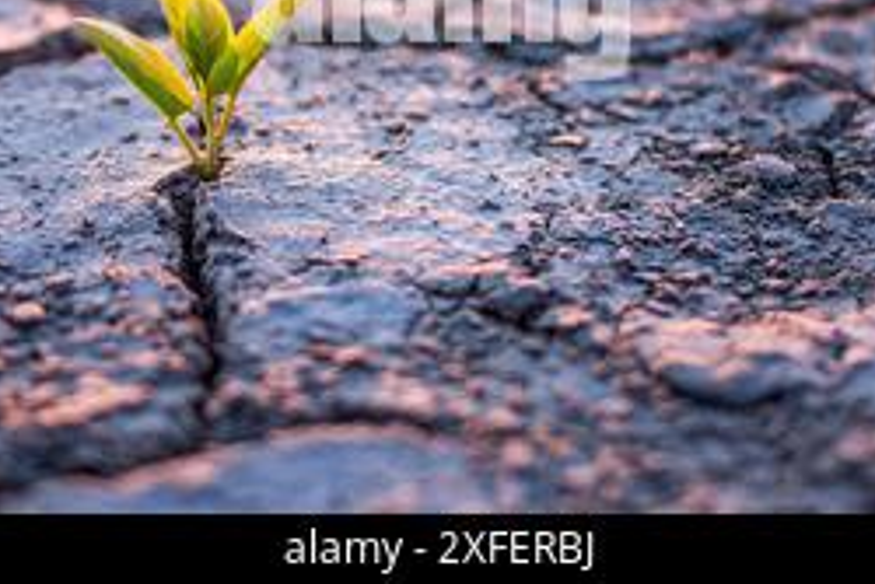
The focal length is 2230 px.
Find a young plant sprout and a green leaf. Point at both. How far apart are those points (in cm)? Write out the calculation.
Young plant sprout: at (201, 61), depth ≈ 58.6 cm
Green leaf: at (141, 64), depth ≈ 57.2 cm
Offset across the image ≈ 1.4 cm
Depth offset = 58.6 - 57.2 = 1.4 cm
Straight-line distance = √(offset across the image² + depth offset²) = √(1.4² + 1.4²) = 2.0 cm
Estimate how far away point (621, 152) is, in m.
0.615
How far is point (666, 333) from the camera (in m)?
0.539
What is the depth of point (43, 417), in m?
0.510
